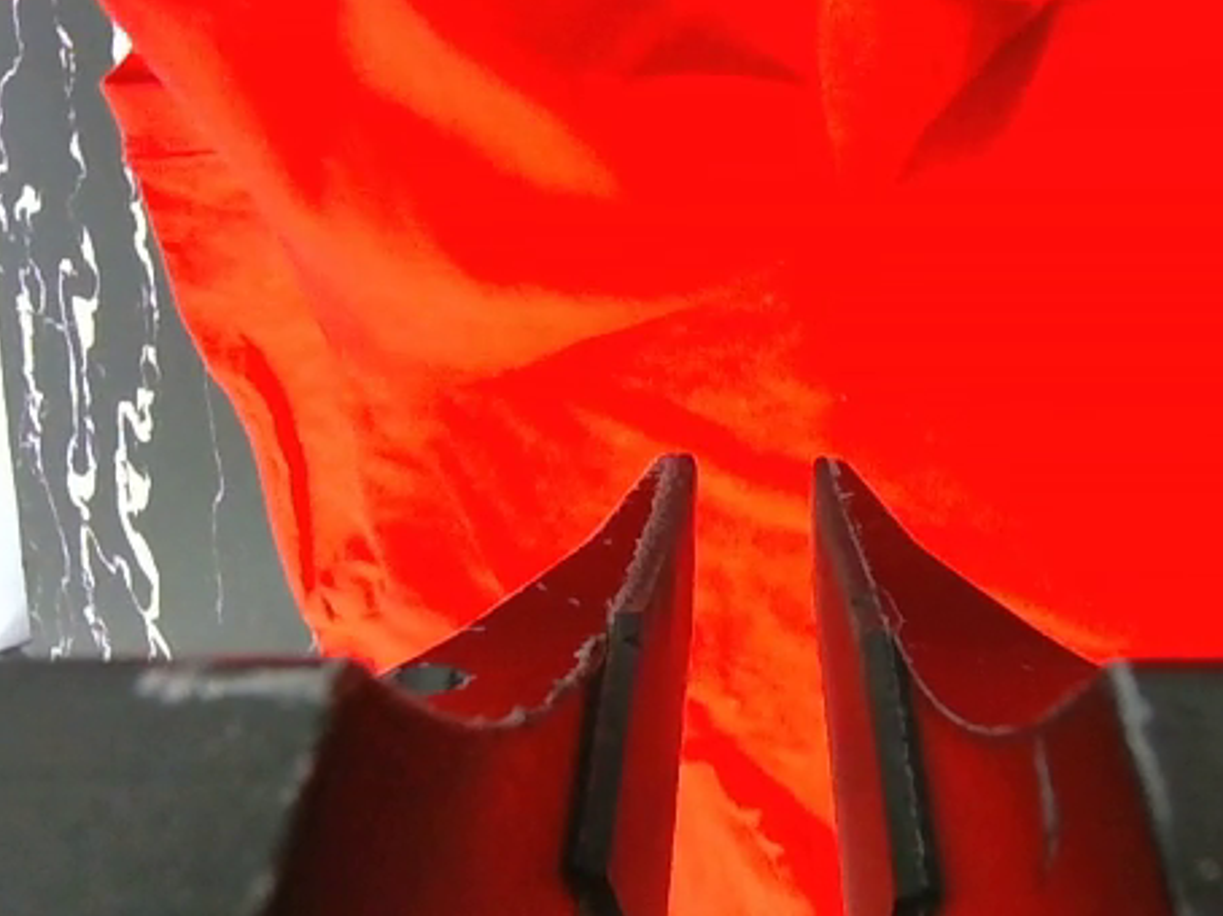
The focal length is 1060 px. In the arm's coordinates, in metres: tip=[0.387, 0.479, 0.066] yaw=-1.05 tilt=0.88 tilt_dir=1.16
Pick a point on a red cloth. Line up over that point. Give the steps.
Red cloth: pixel (1054, 106)
Where the gripper would land: (897, 416)
Offset right in the image: about 0.026 m
Offset up in the image: about 0.052 m
Image right, in the arm's axes = (cos(yaw), sin(yaw)) = (cos(-1.05), sin(-1.05)) = (0.498, -0.867)
Image up, in the arm's axes = (-sin(yaw), cos(yaw)) = (0.867, 0.498)
Move = offset right * image right + offset up * image up = 0.026 * (0.498, -0.867) + 0.052 * (0.867, 0.498) = (0.058, 0.003) m
Target = tip + move = (0.387, 0.479) + (0.058, 0.003) = (0.445, 0.482) m
Length of the move = sqrt(0.058^2 + 0.003^2) = 0.058 m
Lined up before the move (within 0.02 m)? 0.058 >= 0.02, so no
